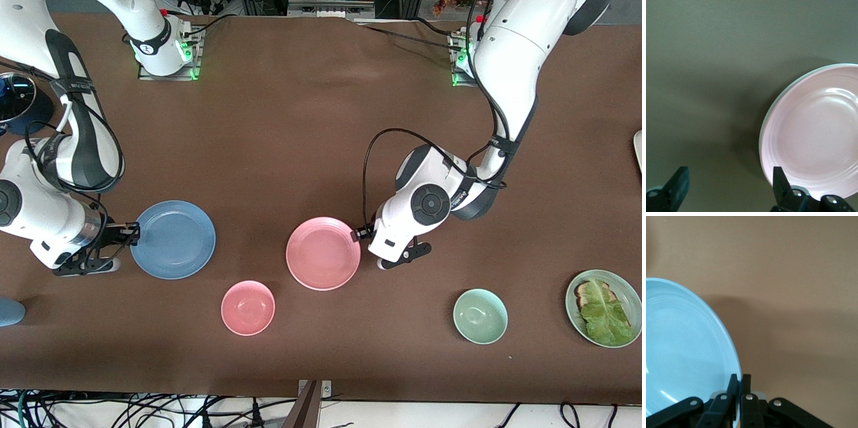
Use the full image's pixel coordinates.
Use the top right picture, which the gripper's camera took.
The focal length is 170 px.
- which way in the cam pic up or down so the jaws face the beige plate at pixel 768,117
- Shift up, then it points at the beige plate at pixel 768,117.
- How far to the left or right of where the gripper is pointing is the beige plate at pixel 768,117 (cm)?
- Roughly 4.5 cm to the right for the beige plate at pixel 768,117.
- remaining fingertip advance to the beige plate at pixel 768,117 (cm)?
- About 5.4 cm.
